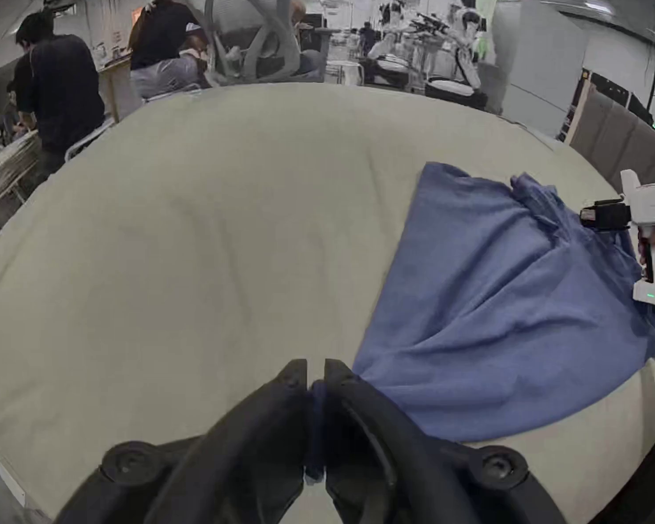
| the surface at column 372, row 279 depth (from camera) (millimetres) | 225 |
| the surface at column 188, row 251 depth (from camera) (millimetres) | 234 |
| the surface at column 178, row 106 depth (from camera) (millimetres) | 629 |
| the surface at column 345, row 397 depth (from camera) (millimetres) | 81 |
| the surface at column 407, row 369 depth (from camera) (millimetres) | 168 |
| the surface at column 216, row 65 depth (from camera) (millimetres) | 841 |
